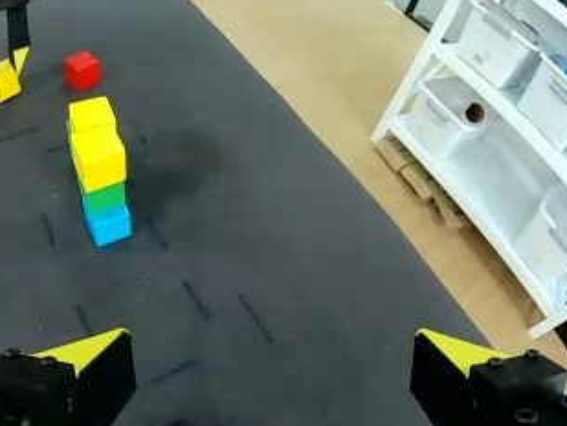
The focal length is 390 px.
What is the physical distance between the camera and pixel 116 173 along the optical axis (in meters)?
0.243

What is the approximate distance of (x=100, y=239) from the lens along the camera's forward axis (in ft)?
0.909

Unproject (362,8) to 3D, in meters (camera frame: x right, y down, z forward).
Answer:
(0.624, -1.620, 2.728)

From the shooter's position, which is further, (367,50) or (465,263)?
(367,50)

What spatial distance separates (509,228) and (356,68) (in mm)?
1228

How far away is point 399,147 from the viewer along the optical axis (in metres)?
1.652

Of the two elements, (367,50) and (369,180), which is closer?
(369,180)

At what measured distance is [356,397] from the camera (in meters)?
0.270

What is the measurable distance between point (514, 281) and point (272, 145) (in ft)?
4.858

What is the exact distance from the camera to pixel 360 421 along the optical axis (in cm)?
25.8

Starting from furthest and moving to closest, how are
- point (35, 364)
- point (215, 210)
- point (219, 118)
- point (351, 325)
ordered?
point (219, 118) > point (215, 210) > point (351, 325) > point (35, 364)

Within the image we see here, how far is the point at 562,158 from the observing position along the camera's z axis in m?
1.036

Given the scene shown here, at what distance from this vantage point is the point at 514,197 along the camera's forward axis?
4.856 ft

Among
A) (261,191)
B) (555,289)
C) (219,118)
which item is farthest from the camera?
(555,289)

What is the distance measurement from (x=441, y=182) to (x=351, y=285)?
50.37 inches

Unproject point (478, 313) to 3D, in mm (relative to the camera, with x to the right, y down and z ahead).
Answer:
(723, 379, 1286)

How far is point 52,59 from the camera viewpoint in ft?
1.299

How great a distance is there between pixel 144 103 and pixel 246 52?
1.619 meters

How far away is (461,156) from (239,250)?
147.4 cm

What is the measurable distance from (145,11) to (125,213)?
1.327ft

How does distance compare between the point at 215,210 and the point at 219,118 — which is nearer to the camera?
the point at 215,210

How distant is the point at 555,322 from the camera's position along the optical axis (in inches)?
46.90

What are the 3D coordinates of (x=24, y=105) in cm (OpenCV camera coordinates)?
(-28.1, -11.4, 34.1)
